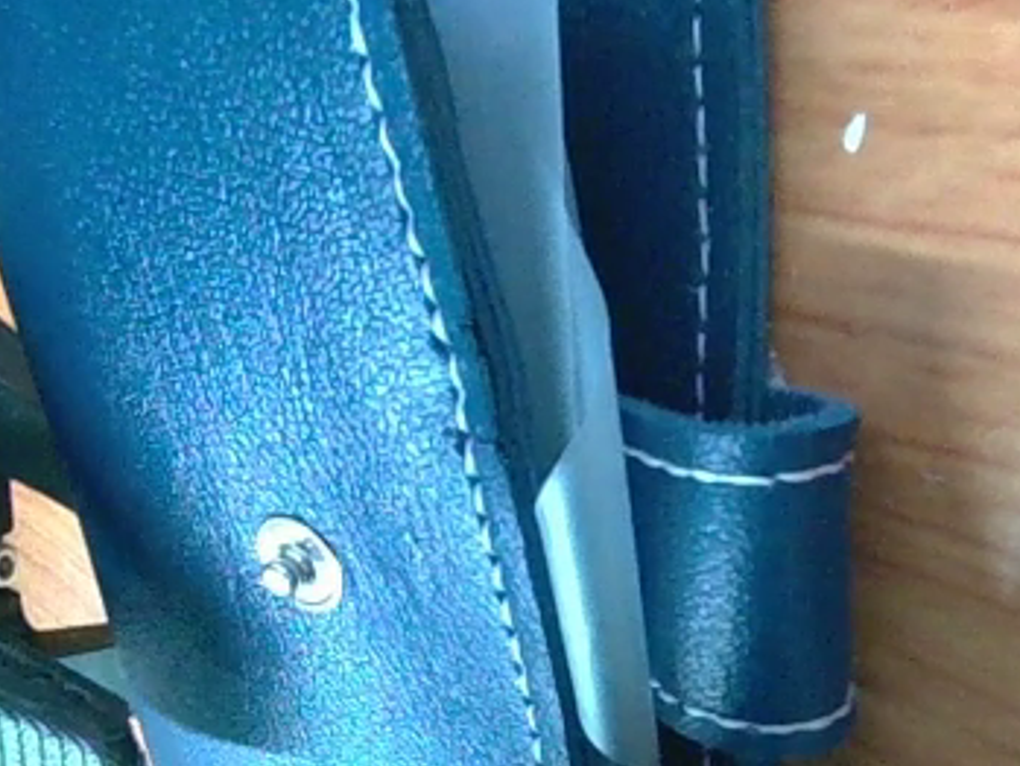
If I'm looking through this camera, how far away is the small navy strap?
7.2 cm
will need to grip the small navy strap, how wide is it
1.3 cm
